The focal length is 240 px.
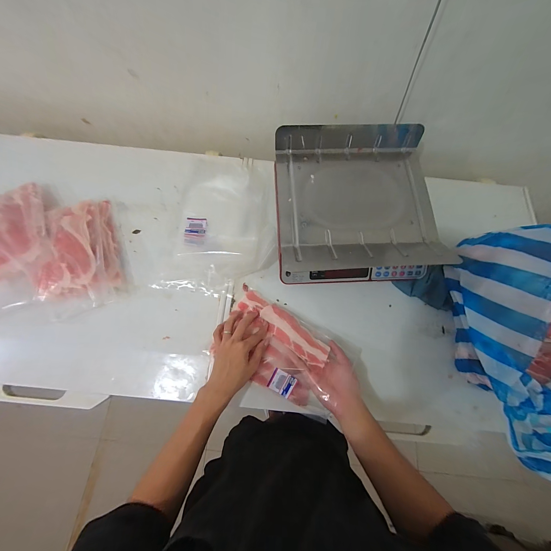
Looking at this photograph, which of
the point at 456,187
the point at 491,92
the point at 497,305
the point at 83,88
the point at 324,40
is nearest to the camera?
the point at 497,305

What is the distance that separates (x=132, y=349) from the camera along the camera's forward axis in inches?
22.34

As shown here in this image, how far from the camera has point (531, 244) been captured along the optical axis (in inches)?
16.50

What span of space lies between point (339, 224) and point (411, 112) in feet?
1.169

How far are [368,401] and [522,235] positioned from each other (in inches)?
17.20

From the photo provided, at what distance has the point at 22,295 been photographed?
0.540 m

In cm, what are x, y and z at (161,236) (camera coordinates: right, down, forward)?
(-29.6, -10.1, 61.9)

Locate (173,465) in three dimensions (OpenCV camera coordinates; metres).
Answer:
(-0.165, 0.308, 0.388)

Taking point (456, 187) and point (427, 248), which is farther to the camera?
point (456, 187)

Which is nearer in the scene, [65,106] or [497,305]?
[497,305]

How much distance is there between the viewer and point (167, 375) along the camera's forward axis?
0.543 metres

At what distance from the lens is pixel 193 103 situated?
66.3cm

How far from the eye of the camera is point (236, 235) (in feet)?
2.024

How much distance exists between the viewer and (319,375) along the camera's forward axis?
0.486 m

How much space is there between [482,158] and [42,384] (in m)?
1.271

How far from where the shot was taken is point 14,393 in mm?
526

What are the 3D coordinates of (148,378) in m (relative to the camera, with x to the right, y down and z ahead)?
(-0.292, 0.236, 0.549)

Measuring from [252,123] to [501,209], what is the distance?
0.744 metres

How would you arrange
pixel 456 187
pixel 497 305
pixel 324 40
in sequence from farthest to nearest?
pixel 456 187
pixel 324 40
pixel 497 305

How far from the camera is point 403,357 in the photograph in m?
0.565

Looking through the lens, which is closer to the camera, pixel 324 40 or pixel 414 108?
pixel 324 40

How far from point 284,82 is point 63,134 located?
0.760 metres

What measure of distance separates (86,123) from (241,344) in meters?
0.831
